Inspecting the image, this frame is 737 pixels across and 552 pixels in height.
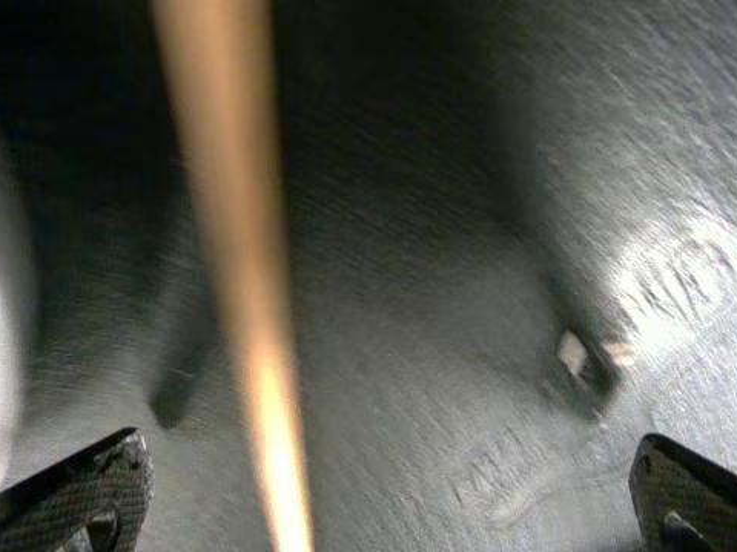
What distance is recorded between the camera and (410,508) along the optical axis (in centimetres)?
12.0

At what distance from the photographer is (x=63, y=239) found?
3.17 inches

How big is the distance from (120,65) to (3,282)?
0.143 feet

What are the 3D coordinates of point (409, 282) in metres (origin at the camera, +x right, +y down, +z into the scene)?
(0.007, 0.001, 0.086)

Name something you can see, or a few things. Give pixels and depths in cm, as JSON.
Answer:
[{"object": "chopstick", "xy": [243, 307], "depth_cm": 8.8}]

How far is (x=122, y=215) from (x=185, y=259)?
0.01 m

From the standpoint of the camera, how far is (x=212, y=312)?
0.290 ft

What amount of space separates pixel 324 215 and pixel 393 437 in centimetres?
5.3

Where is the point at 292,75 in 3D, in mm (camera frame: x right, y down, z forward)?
(-10, -27, 68)

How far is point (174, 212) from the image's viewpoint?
78 millimetres

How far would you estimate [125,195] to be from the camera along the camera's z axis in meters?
0.08

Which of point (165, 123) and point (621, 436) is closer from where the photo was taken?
point (165, 123)

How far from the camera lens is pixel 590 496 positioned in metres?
0.12

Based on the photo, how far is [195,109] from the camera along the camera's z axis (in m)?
0.07

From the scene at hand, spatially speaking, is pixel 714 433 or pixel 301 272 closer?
pixel 301 272

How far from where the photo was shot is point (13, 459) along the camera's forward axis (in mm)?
108

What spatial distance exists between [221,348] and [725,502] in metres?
0.08

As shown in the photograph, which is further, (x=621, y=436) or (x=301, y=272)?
(x=621, y=436)
